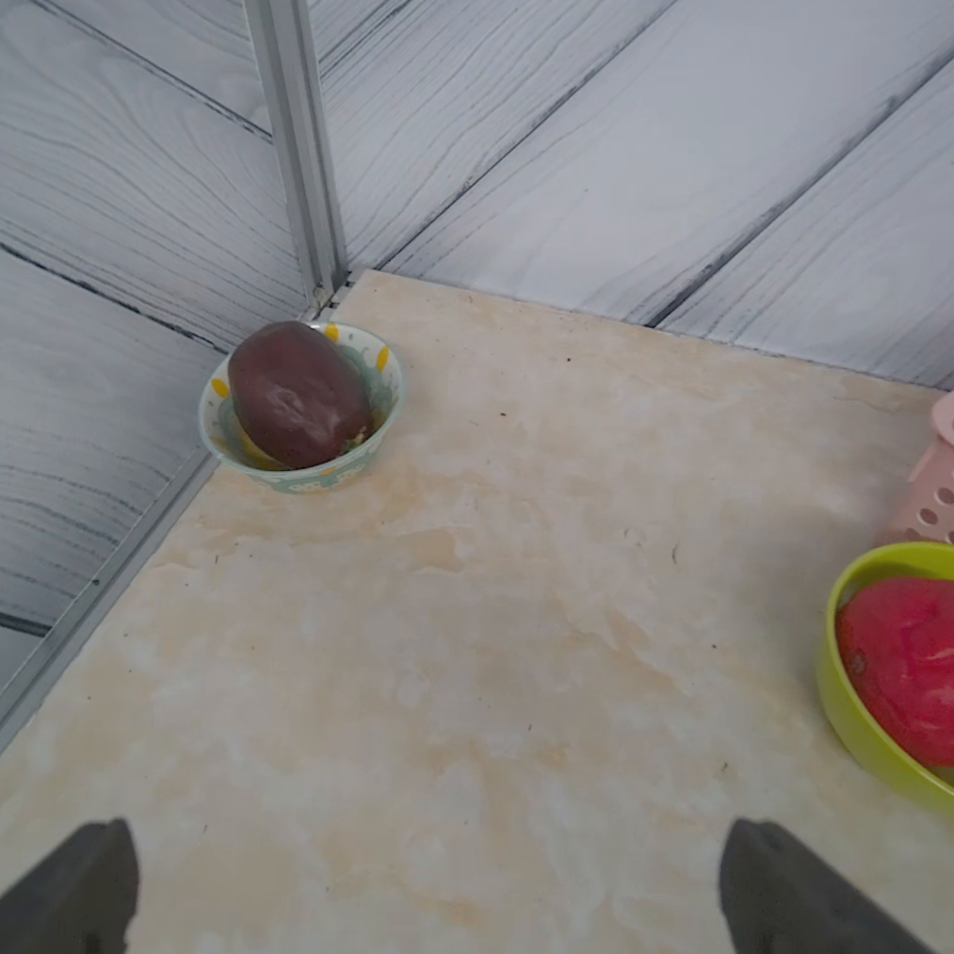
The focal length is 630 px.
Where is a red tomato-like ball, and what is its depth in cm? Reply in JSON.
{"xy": [948, 670], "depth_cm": 23.1}
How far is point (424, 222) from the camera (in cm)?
50.0
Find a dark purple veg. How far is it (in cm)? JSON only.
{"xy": [296, 387], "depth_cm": 34.1}
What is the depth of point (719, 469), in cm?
37.5
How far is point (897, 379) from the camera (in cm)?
42.9
